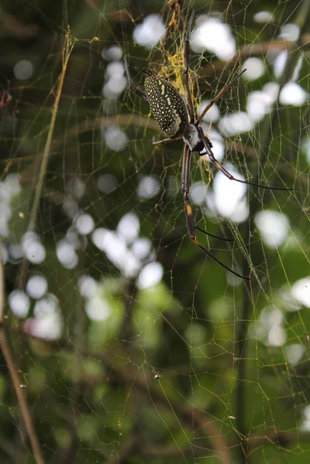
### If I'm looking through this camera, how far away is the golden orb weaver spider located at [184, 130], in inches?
10.5 inches

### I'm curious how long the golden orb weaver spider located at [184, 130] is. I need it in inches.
4.1 inches

